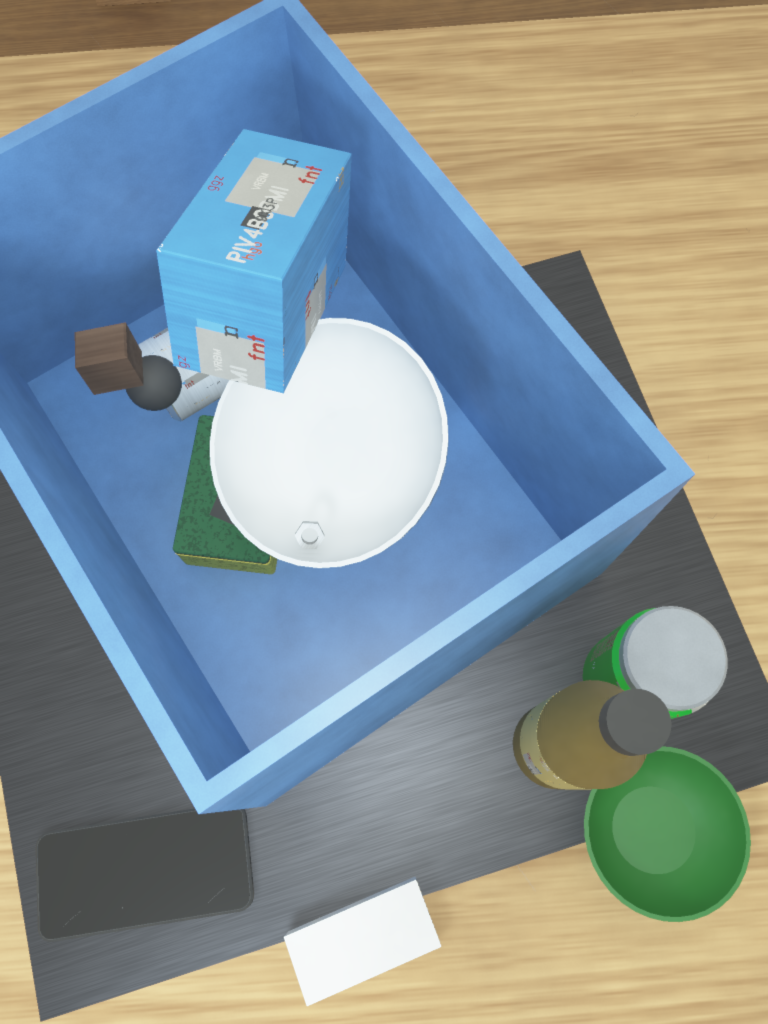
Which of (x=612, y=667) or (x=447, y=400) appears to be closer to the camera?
(x=612, y=667)

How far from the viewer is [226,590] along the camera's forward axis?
664 millimetres

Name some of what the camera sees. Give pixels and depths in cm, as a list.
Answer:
- jar (663,658): 53.1 cm
- block (108,358): 57.4 cm

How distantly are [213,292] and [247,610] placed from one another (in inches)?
10.89

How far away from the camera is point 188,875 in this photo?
599 mm

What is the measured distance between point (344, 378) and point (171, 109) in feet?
0.684

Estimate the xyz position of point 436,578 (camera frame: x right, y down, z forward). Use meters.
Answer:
(0.040, 0.050, 0.665)

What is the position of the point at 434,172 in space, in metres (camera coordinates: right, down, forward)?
(0.030, -0.200, 0.516)

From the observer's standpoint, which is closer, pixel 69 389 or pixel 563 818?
pixel 563 818

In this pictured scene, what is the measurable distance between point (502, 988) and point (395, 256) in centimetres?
51.0

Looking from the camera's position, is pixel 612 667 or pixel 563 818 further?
pixel 563 818

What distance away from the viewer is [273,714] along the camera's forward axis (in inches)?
25.03

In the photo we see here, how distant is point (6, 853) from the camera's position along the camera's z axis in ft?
2.011

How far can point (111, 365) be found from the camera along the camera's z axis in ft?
1.900

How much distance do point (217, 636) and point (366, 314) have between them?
291 mm

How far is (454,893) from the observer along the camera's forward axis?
0.601 metres

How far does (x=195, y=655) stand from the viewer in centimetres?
65.0

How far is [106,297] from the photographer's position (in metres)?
0.689
